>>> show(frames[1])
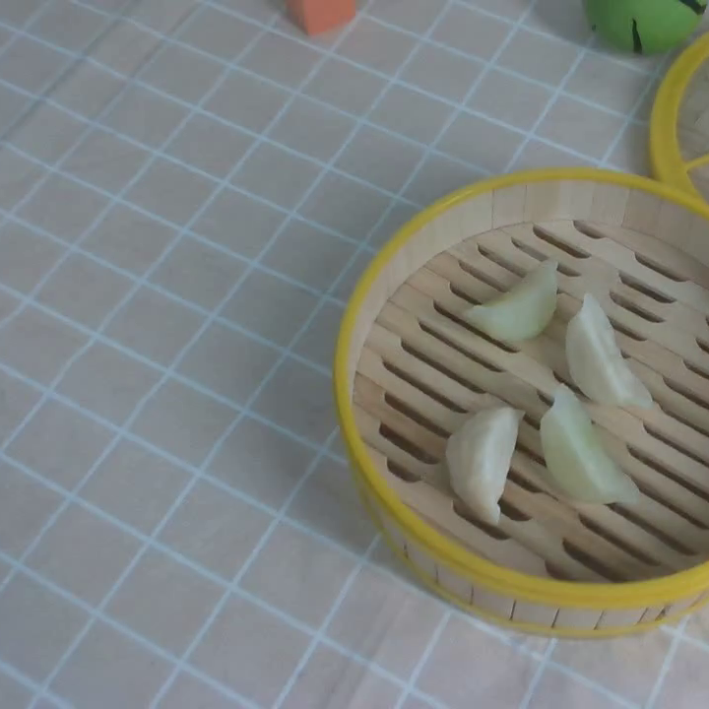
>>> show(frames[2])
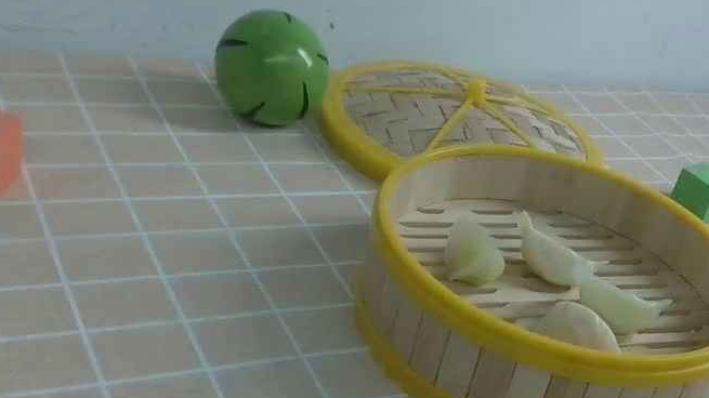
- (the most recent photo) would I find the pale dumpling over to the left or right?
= right
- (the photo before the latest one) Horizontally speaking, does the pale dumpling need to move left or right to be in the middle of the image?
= left
